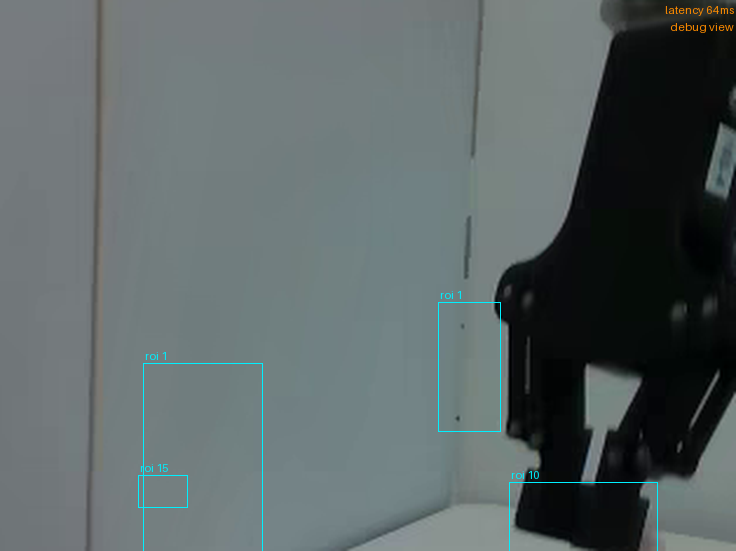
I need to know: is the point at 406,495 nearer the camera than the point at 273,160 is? No
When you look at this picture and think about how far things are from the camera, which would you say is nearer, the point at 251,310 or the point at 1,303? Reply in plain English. the point at 1,303
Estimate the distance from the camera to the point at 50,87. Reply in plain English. About 23.9 inches.
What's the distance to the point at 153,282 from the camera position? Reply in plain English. Maybe 26.7 inches.
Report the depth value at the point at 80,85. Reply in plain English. Estimated at 24.6 inches.
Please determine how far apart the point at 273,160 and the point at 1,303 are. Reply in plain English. It comes to 8.4 inches.
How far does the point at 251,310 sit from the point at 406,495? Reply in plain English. About 9.5 inches, straight-line.
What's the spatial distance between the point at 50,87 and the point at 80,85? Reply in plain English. 0.8 inches or so.
